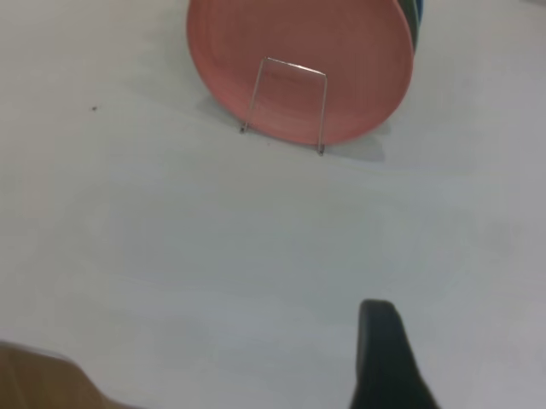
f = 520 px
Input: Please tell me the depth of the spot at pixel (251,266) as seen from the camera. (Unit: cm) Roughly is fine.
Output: Depth: 46 cm.
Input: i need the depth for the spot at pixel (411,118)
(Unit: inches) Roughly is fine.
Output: About 22 in from the camera.
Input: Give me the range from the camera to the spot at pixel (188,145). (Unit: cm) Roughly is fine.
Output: Roughly 52 cm from the viewpoint.
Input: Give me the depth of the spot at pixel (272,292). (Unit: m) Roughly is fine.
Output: It's roughly 0.45 m from the lens.
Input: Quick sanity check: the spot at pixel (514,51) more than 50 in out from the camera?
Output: no
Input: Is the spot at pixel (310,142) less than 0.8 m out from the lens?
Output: yes
